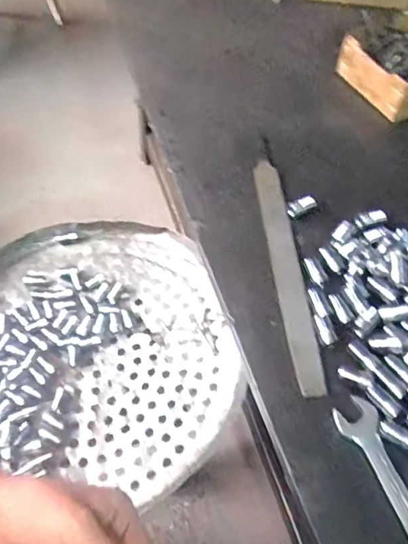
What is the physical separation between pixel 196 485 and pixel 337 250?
1.970 feet

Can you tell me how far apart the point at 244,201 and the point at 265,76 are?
221 millimetres

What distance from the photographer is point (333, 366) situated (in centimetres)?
42.5

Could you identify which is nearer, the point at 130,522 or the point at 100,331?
the point at 130,522

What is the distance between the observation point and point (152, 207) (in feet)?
4.53

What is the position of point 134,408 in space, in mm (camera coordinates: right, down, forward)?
(-83, 162, 624)

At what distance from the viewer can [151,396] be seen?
62.9 centimetres

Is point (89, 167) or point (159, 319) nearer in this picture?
point (159, 319)

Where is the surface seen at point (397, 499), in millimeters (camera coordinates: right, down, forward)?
(138, 162, 376)

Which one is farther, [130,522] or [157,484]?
[157,484]

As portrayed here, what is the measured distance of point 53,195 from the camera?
137.4cm

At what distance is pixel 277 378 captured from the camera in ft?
1.43

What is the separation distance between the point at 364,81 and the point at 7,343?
0.54 metres

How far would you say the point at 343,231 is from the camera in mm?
501

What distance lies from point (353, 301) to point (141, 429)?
301 millimetres

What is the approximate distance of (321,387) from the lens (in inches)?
16.49

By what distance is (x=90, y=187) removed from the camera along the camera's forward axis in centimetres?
138.6

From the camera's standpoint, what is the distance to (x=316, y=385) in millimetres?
420

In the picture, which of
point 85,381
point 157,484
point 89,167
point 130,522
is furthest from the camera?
point 89,167

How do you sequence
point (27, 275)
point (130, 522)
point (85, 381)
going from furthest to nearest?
1. point (27, 275)
2. point (85, 381)
3. point (130, 522)

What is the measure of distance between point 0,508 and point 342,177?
42.7 cm

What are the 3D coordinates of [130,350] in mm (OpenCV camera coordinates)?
(-93, 100, 666)

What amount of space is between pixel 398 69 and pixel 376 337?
377 mm
